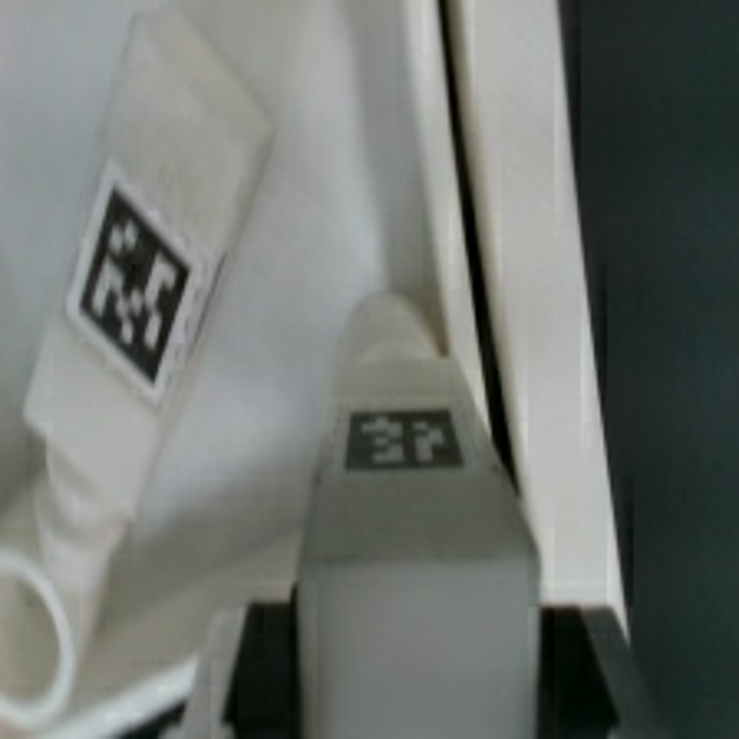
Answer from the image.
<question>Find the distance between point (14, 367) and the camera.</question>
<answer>About 6.3 inches.</answer>
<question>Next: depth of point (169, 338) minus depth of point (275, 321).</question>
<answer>About -1.1 inches.</answer>
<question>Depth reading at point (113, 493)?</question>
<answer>About 5.4 inches.</answer>
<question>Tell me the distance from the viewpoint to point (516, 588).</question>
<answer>About 2.5 inches.</answer>
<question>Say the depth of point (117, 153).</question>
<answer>About 4.8 inches.</answer>
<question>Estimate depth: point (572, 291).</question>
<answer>About 5.0 inches.</answer>
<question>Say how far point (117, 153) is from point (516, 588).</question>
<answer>About 4.1 inches.</answer>
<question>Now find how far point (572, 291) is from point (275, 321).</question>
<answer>About 3.3 inches.</answer>
